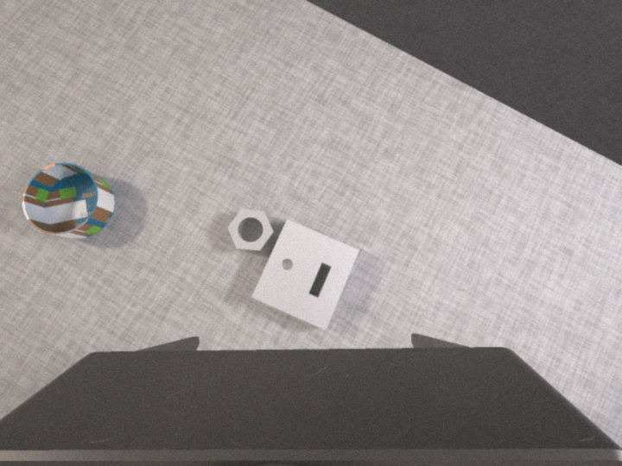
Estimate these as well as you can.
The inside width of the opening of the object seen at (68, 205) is 2.2 in.
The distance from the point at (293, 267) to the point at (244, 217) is 2.2 in.
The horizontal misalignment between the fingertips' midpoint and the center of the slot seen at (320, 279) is 1.3 in.
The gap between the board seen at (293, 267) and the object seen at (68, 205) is 5.4 in.
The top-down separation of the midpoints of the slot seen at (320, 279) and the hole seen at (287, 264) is 1.1 in.
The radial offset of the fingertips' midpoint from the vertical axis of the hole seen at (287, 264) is 1.7 in.
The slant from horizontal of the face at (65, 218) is 0 deg.
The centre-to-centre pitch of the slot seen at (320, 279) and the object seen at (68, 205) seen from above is 8.3 in.
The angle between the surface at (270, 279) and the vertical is 90 deg.
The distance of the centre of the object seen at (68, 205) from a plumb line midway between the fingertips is 8.3 in.
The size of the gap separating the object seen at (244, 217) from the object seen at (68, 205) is 4.0 in.
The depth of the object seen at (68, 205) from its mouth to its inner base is 0.9 in.
